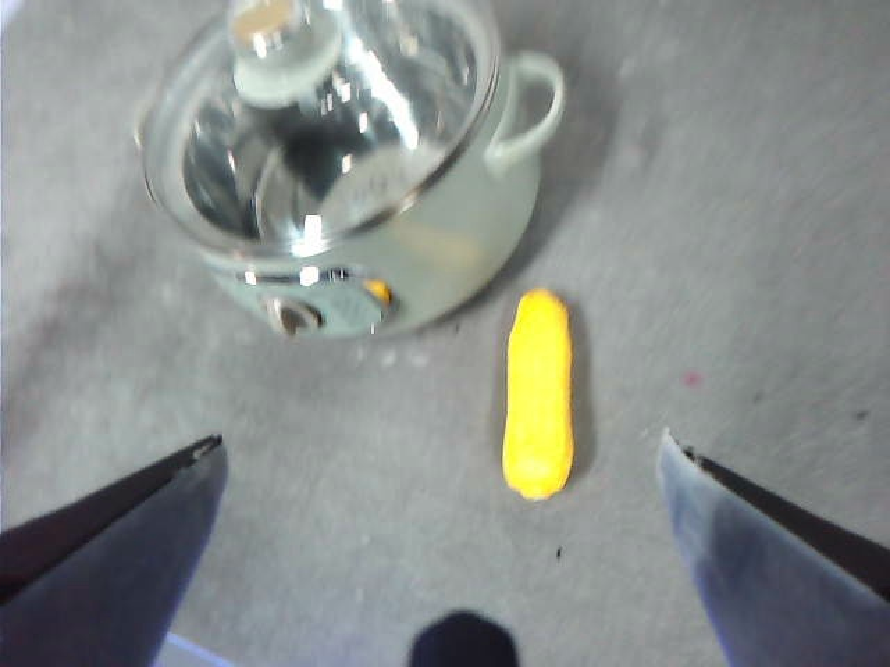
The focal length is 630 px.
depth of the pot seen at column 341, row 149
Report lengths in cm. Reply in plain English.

From the viewpoint of this photo, the pot seen at column 341, row 149 is 50.2 centimeters away.

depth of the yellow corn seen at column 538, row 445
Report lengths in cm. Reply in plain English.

From the viewpoint of this photo, the yellow corn seen at column 538, row 445 is 35.7 centimeters away.

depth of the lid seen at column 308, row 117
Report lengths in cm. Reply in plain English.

From the viewpoint of this photo, the lid seen at column 308, row 117 is 48.3 centimeters away.

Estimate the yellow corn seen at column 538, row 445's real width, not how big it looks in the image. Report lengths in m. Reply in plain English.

To fit around the yellow corn seen at column 538, row 445, the fingers should spread 0.036 meters.

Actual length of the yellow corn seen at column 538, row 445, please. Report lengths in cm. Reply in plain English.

Taking its longest dimension, the yellow corn seen at column 538, row 445 measures about 13.3 centimeters.

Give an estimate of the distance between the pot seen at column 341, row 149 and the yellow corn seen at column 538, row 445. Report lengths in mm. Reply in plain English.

As the crow flies, the pot seen at column 341, row 149 to the yellow corn seen at column 538, row 445 is 291 millimeters.

